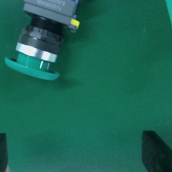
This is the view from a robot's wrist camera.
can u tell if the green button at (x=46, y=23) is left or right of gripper Left.
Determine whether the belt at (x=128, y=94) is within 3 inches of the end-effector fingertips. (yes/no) Yes.
